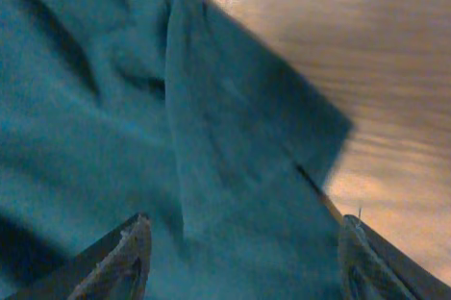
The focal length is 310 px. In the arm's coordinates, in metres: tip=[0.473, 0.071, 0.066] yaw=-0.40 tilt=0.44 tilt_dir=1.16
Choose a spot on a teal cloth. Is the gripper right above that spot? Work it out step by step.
Teal cloth: pixel (125, 111)
Going straight down, the gripper lands at: (244, 191)
Error right in the image ≈ -0.064 m
Error up in the image ≈ 0.043 m
Image right, in the arm's axes = (cos(yaw), sin(yaw)) = (cos(-0.40), sin(-0.40)) = (0.921, -0.389)
Image up, in the arm's axes = (-sin(yaw), cos(yaw)) = (0.389, 0.921)
Move = error right × image right + error up × image up = -0.064 × (0.921, -0.389) + 0.043 × (0.389, 0.921) = (-0.042, 0.064) m
Goal = tip + move = (0.473, 0.071) + (-0.042, 0.064) = (0.431, 0.135) m
Length of the move = √((-0.042)² + 0.064²) = 0.077 m
Lined up (within 0.02 m)? 0.077 ≥ 0.02, so no
